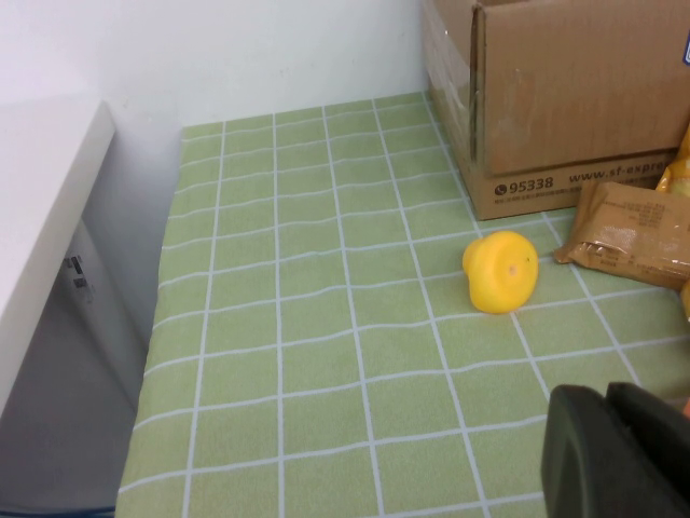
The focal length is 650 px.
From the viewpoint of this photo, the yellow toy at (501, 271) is 14.5 in away.
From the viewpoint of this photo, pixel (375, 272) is 16.6 in away.
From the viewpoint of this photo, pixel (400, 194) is 19.4 in away.
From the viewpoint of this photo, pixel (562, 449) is 3.9 in away.
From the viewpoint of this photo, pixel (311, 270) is 17.0 in away.
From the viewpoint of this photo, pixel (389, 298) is 15.8 in away.
